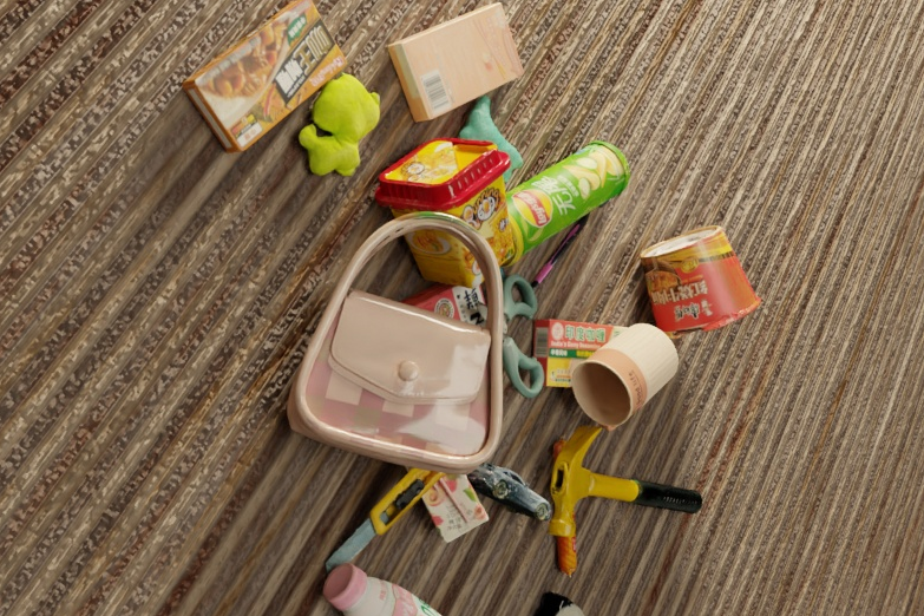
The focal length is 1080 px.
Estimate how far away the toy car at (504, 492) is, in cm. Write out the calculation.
Edge pixels: (469, 473), (550, 517)
Actual size across the view ~ 10.0 cm
Size in the image = sqrt((550 - 469)**2 + (517 - 473)**2) = 92 px
Depth = focal length * actual size / size in the image = 1080 * 10.0 / 92 = 117.4 cm
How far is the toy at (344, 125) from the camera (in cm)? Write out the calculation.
Edge pixels: (359, 80), (314, 175)
Actual size across the view ~ 10.1 cm
Size in the image = sqrt((359 - 314)**2 + (175 - 80)**2) = 105 px
Depth = focal length * actual size / size in the image = 1080 * 10.1 / 105 = 103.9 cm
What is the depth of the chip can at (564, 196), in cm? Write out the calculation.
Edge pixels: (496, 247), (627, 160)
Actual size across the view ~ 17.7 cm
Size in the image = sqrt((627 - 496)**2 + (247 - 160)**2) = 157 px
Depth = focal length * actual size / size in the image = 1080 * 17.7 / 157 = 121.8 cm
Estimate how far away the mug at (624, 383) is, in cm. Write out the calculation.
Edge pixels: (581, 409), (668, 336)
Actual size across the view ~ 13.2 cm
Size in the image = sqrt((668 - 581)**2 + (409 - 336)**2) = 114 px
Depth = focal length * actual size / size in the image = 1080 * 13.2 / 114 = 125.1 cm
